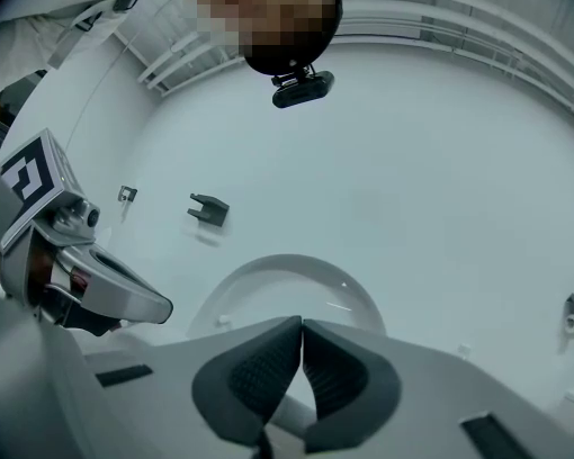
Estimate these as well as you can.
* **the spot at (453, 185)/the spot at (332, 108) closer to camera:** the spot at (453, 185)
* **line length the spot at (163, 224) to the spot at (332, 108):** 1116 millimeters
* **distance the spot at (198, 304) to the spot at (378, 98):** 1293 millimeters
